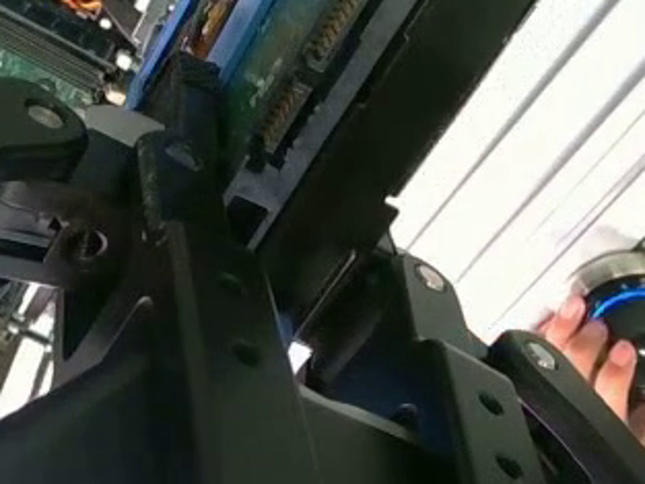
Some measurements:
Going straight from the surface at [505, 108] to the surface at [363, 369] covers 37 cm.
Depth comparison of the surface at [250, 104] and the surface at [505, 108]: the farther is the surface at [505, 108].
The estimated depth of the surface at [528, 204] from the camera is 50 cm.
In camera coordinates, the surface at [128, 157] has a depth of 12 cm.
